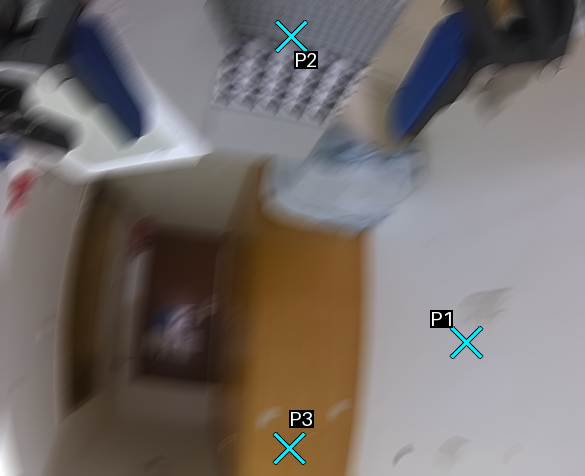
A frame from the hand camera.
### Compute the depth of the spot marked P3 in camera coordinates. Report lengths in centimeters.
Looks like 120.5 cm.

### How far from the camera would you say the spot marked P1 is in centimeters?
Around 83.3 cm.

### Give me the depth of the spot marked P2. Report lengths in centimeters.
28.0 cm, roughly.

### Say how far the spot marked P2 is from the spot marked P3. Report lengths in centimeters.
About 158.3 cm, straight-line.

